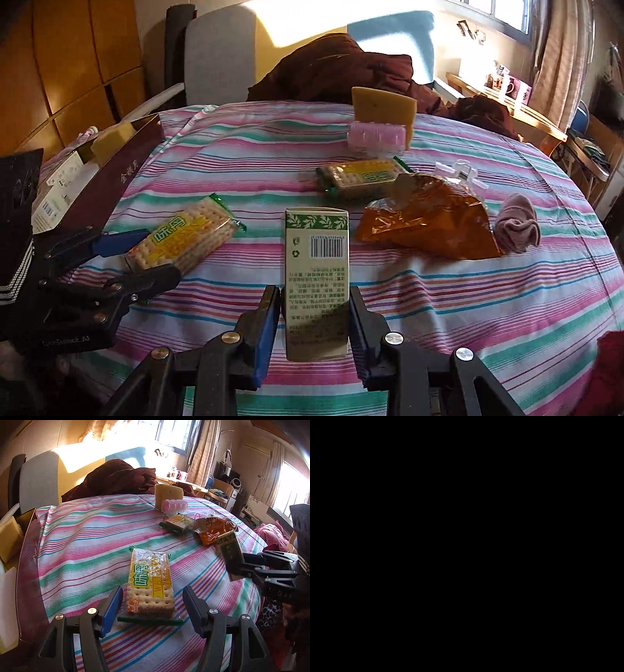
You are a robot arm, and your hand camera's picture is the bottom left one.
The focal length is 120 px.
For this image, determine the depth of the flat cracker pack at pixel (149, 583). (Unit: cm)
13.0 cm, roughly.
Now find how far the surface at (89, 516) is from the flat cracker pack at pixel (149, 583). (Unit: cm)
25.8 cm or so.
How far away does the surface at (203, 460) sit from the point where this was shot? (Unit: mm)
Roughly 1265 mm.
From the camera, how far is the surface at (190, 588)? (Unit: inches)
Roughly 4.1 in from the viewpoint.
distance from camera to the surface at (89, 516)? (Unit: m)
I'd estimate 0.275 m.
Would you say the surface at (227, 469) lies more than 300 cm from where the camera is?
No.
